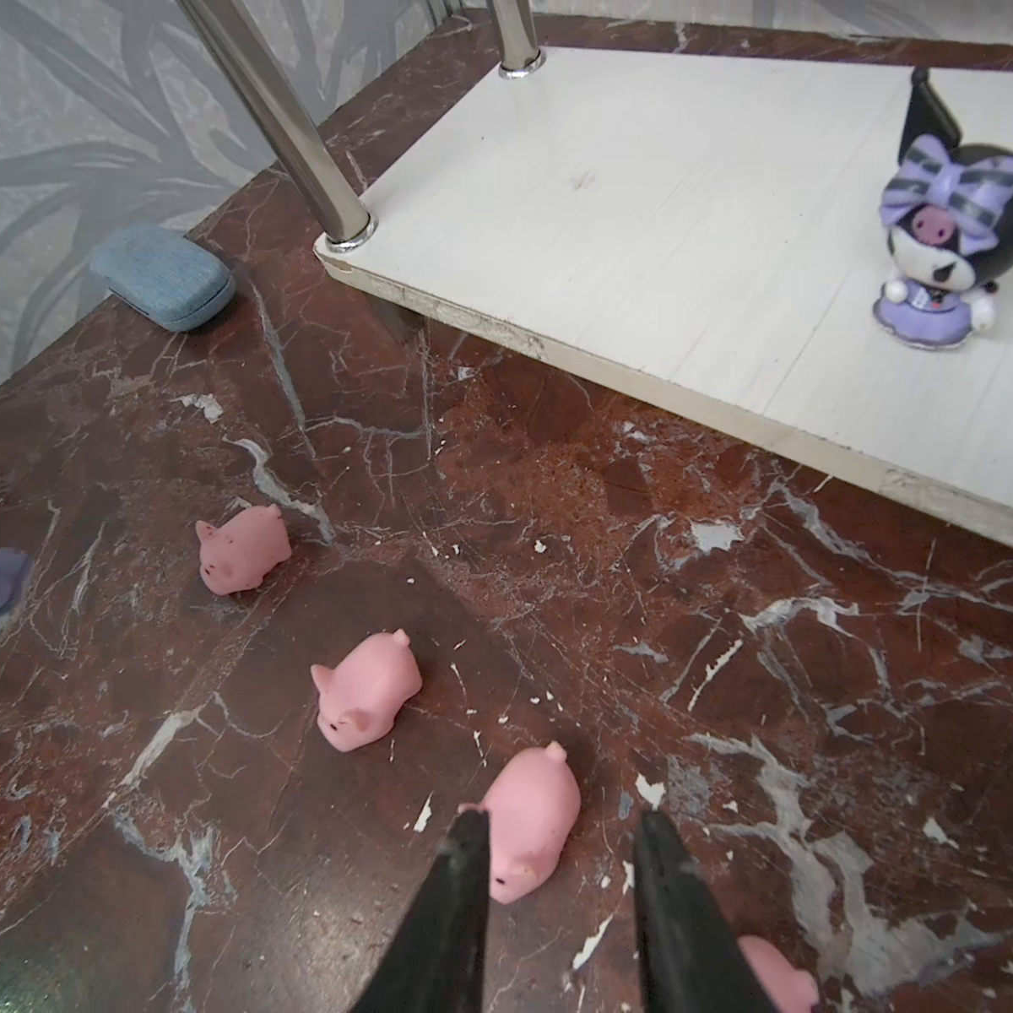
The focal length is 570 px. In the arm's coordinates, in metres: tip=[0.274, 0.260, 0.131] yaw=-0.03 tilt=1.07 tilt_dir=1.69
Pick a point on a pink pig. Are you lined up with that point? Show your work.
Pink pig: at (533, 799)
Spot straight below the gripper: (642, 877)
Offset right in the picture ~ -0.032 m
Offset up in the picture ~ 0.020 m
Picture right, in the arm's axes = (cos(yaw), sin(yaw)) = (cos(-0.03), sin(-0.03)) = (1.000, -0.030)
Picture up, in the arm's axes = (-sin(yaw), cos(yaw)) = (0.030, 1.000)
Move = offset right * picture right + offset up * picture up = -0.032 * (1.000, -0.030) + 0.020 * (0.030, 1.000) = (-0.031, 0.021) m
Goal = tip + move = (0.274, 0.260) + (-0.031, 0.021) = (0.243, 0.281) m
Length of the move = sqrt((-0.031)**2 + 0.021**2) = 0.037 m
Lined up (within 0.02 m)? 0.037 >= 0.02, so no
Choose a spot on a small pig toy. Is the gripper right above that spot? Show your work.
Small pig toy: at (375, 680)
Spot straight below the gripper: (642, 877)
Offset right in the picture ~ -0.097 m
Offset up in the picture ~ 0.064 m
Picture right, in the arm's axes = (cos(yaw), sin(yaw)) = (cos(-0.03), sin(-0.03)) = (1.000, -0.030)
Picture up, in the arm's axes = (-sin(yaw), cos(yaw)) = (0.030, 1.000)
Move = offset right * picture right + offset up * picture up = -0.097 * (1.000, -0.030) + 0.064 * (0.030, 1.000) = (-0.095, 0.067) m
Goal = tip + move = (0.274, 0.260) + (-0.095, 0.067) = (0.179, 0.327) m
Length of the move = sqrt((-0.095)**2 + 0.067**2) = 0.116 m
Lined up (within 0.02 m)? 0.116 >= 0.02, so no
